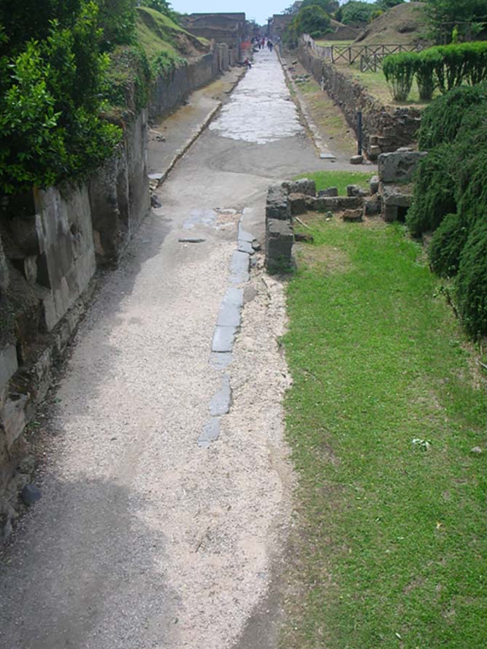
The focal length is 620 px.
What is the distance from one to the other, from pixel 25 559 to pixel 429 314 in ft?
20.3

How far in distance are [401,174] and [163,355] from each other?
7932 mm

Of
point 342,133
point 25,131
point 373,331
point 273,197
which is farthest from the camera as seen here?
point 342,133

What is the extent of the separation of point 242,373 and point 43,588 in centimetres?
365

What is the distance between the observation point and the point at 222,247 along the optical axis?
1224 cm

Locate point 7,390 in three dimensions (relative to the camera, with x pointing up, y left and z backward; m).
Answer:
(-0.65, 2.31, -6.07)

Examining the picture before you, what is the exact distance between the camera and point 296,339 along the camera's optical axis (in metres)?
8.44

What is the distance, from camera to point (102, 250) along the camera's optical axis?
1076cm

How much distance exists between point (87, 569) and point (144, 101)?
1084 centimetres

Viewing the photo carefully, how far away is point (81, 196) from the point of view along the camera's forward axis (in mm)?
9654

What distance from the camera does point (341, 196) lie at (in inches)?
570

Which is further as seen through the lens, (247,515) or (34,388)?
(34,388)

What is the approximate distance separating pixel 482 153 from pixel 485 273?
3245mm

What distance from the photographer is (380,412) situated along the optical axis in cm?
680

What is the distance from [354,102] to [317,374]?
17845mm

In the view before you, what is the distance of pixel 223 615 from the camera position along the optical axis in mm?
4694

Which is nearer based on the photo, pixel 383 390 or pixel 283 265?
pixel 383 390

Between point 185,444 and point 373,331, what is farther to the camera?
point 373,331

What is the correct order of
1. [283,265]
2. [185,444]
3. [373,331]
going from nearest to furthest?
[185,444], [373,331], [283,265]

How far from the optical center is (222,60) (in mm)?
44232

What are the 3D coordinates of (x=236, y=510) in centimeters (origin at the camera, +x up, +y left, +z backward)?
(-172, 6, -570)

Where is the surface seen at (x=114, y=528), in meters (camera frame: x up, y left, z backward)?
(-1.84, 1.15, -5.56)

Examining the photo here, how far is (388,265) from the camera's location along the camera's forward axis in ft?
35.2
